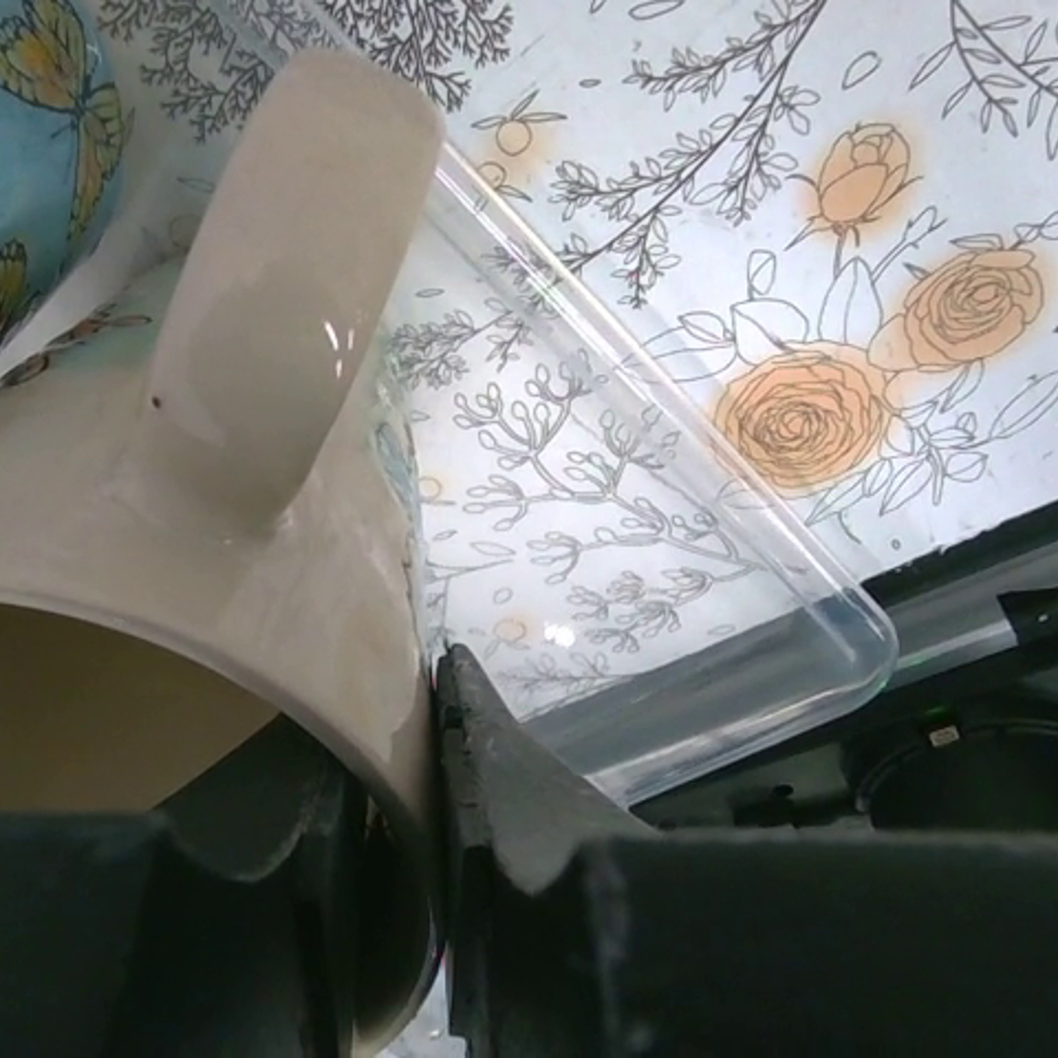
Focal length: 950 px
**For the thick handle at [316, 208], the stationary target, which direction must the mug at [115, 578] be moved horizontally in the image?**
right

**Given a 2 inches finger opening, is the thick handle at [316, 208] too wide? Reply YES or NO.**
NO

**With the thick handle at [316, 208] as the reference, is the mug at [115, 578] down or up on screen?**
down

